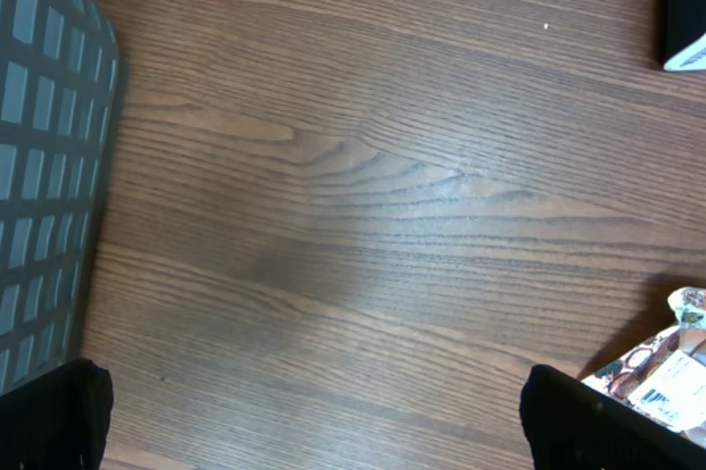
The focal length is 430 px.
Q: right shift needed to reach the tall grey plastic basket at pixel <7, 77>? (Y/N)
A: N
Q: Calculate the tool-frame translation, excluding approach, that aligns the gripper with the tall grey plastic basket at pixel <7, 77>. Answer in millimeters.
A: Move 136 millimeters left and 51 millimeters up.
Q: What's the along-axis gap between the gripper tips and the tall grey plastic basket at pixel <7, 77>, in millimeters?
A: Estimated 132 millimeters.
